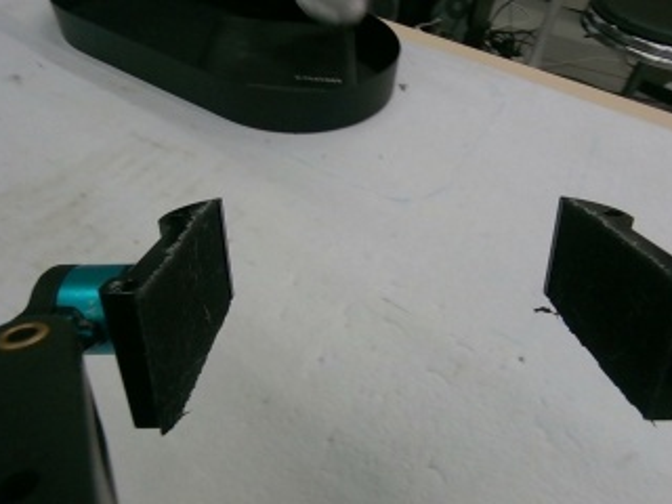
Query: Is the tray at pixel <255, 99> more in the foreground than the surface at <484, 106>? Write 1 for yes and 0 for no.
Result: 1
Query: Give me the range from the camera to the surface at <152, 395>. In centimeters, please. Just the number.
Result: 7.6
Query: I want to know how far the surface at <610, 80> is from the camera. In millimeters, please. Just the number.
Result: 1862
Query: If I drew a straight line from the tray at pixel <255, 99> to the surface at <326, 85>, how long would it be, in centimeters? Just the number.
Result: 7.4
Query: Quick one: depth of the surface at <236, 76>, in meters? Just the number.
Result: 0.337
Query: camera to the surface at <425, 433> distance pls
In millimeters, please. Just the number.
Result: 172
